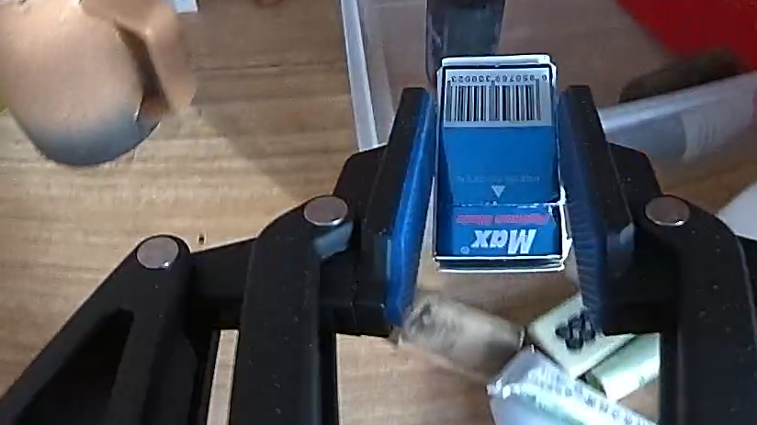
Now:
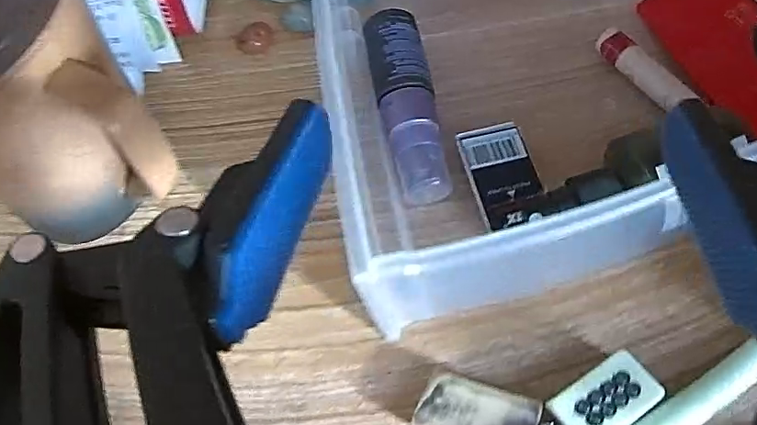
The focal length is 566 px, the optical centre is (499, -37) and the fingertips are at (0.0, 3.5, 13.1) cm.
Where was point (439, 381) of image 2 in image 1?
[427, 301]
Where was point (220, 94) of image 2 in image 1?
[234, 40]
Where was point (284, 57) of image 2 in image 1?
[297, 11]
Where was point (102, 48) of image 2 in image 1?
out of view
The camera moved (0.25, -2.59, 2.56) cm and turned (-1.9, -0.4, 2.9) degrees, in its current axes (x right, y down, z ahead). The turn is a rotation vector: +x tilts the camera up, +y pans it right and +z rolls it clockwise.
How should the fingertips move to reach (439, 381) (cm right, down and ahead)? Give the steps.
Match in image 1: (427, 301)
Lens distortion: too large to triangulate
Depth: about 15.1 cm
Right of the camera: about -2.0 cm
Down from the camera: about 14.0 cm
From the fingertips = (right, down, depth) - fingertips = (-2.0, 14.0, 15.1) - (0.0, 3.5, 13.1) = (-2.0, 10.5, 2.0) cm
Would the fingertips close on that exact spot? no
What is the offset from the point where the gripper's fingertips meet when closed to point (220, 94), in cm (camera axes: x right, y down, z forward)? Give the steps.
Match in image 1: (234, 40)
Lens distortion: too large to triangulate
Depth: about 24.8 cm
Right of the camera: about -13.7 cm
Down from the camera: about 6.4 cm
From the fingertips = (right, down, depth) - fingertips = (-13.7, 6.4, 24.8) - (0.0, 3.5, 13.1) = (-13.7, 2.9, 11.7) cm
Would the fingertips close on that exact spot? no
